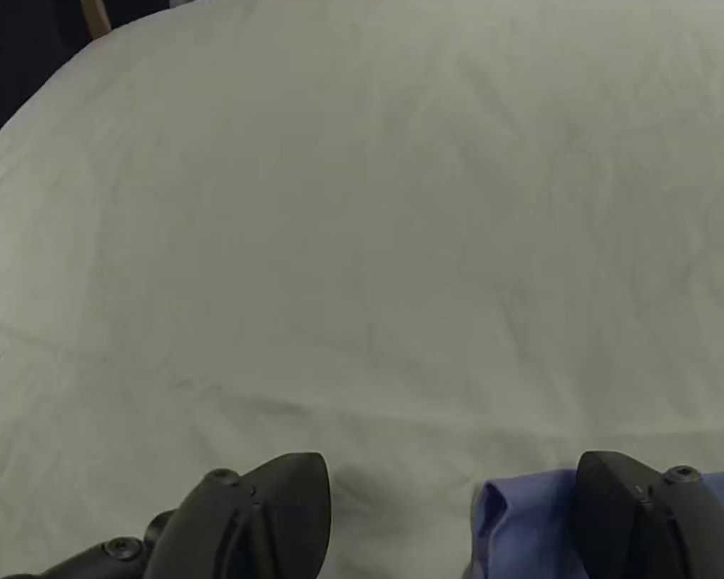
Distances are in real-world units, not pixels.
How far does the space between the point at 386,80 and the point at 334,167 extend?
0.087 metres

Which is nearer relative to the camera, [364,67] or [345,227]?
[345,227]

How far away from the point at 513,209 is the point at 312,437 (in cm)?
11.4

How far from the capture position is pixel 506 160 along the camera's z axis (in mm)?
170

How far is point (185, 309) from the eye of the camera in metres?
0.160

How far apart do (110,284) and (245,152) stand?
100 mm

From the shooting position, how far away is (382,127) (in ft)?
0.661

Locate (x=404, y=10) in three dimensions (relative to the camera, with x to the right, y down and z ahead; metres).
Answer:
(0.027, -0.255, 0.312)

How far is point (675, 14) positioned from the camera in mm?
263

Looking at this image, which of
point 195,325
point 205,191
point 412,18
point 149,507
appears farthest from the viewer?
point 412,18

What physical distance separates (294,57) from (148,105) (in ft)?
0.439

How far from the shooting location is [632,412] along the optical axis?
10.0 centimetres

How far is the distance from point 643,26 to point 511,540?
0.396 metres

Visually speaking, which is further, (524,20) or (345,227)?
(524,20)

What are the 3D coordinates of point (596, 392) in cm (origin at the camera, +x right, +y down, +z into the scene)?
(7.0, 3.3, 10.6)

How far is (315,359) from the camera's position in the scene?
136 mm

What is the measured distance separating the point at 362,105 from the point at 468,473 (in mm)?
198

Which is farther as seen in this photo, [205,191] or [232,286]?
[205,191]

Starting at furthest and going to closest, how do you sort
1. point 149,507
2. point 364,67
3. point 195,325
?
point 364,67 → point 195,325 → point 149,507

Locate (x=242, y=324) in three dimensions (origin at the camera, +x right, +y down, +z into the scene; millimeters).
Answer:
(-46, 13, 150)

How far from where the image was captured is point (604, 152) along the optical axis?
0.161 meters

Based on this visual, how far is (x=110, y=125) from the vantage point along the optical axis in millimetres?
297

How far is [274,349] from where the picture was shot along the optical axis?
0.463 feet
